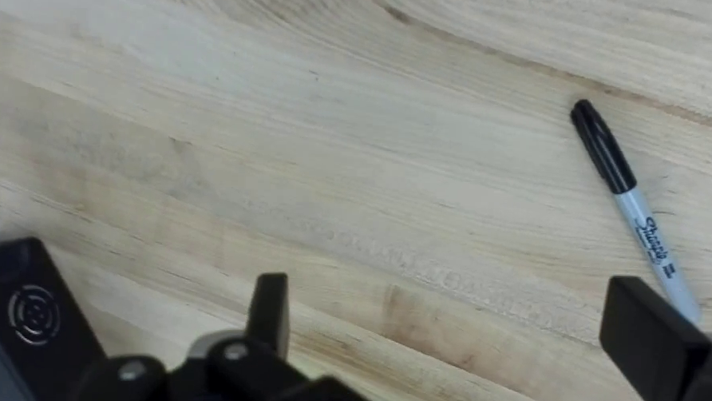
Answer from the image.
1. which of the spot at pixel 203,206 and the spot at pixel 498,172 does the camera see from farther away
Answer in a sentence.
Comparing the spot at pixel 203,206 with the spot at pixel 498,172, the object at greater depth is the spot at pixel 203,206.
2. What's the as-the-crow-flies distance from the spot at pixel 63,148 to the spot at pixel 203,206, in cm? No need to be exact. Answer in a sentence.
The estimated distance from the spot at pixel 203,206 to the spot at pixel 63,148 is 12 centimetres.
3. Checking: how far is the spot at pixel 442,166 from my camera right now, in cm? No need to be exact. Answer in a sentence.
Measured from the camera, the spot at pixel 442,166 is 34 centimetres away.
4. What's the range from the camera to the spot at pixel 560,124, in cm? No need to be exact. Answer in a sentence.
Judging by eye, the spot at pixel 560,124 is 31 centimetres from the camera.
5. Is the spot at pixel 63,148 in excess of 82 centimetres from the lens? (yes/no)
No.
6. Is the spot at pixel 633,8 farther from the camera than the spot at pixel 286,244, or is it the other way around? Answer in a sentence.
When the spot at pixel 633,8 and the spot at pixel 286,244 are compared by camera distance, the farther is the spot at pixel 286,244.
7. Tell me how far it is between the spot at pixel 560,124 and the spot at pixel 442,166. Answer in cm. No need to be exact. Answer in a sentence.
A string stretched from the spot at pixel 560,124 to the spot at pixel 442,166 would measure 7 centimetres.
